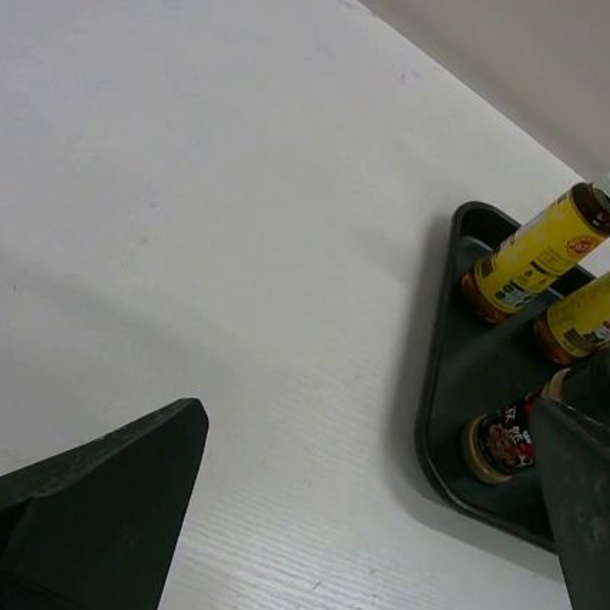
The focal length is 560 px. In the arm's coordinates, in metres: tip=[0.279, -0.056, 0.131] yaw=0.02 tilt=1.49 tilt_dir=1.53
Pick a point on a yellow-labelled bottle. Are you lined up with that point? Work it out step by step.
Yellow-labelled bottle: pixel (543, 250)
Going straight down, the gripper lands at: (217, 523)
Gap right in the image ≈ 0.146 m
Gap up in the image ≈ 0.167 m
Image right, in the arm's axes = (cos(yaw), sin(yaw)) = (cos(0.02), sin(0.02)) = (1.000, 0.020)
Image up, in the arm's axes = (-sin(yaw), cos(yaw)) = (-0.020, 1.000)
Move = gap right × image right + gap up × image up = 0.146 × (1.000, 0.020) + 0.167 × (-0.020, 1.000) = (0.143, 0.170) m
New position = tip + move = (0.279, -0.056) + (0.143, 0.170) = (0.422, 0.114) m
Length of the move = √(0.143² + 0.170²) = 0.222 m
Lined up (within 0.02 m)? 0.222 ≥ 0.02, so no
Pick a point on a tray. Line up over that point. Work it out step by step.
Tray: pixel (483, 364)
Going straight down, the gripper lands at: (217, 523)
Gap right in the image ≈ 0.157 m
Gap up in the image ≈ 0.128 m
Image right, in the arm's axes = (cos(yaw), sin(yaw)) = (cos(0.02), sin(0.02)) = (1.000, 0.020)
Image up, in the arm's axes = (-sin(yaw), cos(yaw)) = (-0.020, 1.000)
Move = gap right × image right + gap up × image up = 0.157 × (1.000, 0.020) + 0.128 × (-0.020, 1.000) = (0.154, 0.131) m
New position = tip + move = (0.279, -0.056) + (0.154, 0.131) = (0.433, 0.075) m
Length of the move = √(0.154² + 0.131²) = 0.202 m
Already lined up (within 0.02 m)? 0.202 ≥ 0.02, so no
